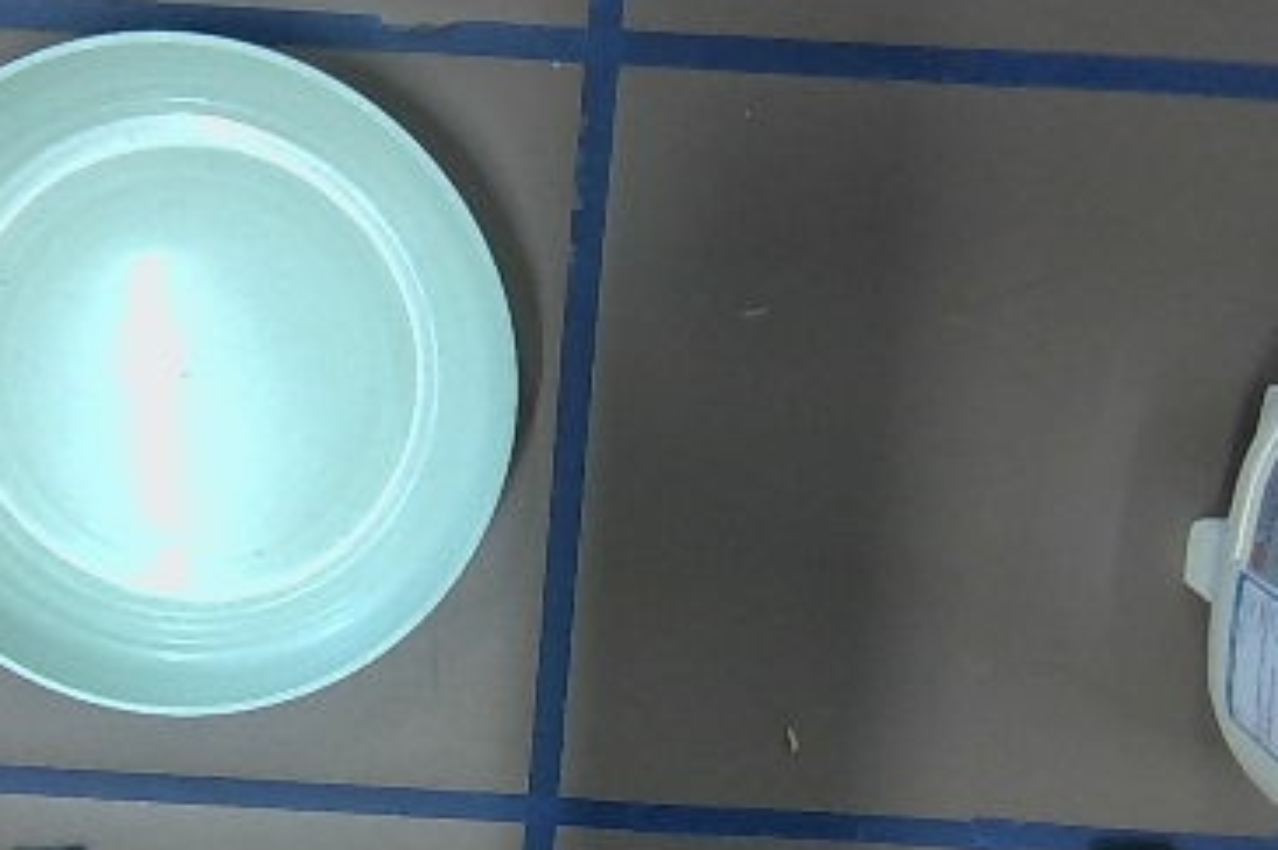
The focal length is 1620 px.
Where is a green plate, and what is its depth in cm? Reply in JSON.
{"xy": [176, 369], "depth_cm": 48.7}
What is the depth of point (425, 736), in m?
0.510
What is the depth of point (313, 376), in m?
0.487
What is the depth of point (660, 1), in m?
0.469
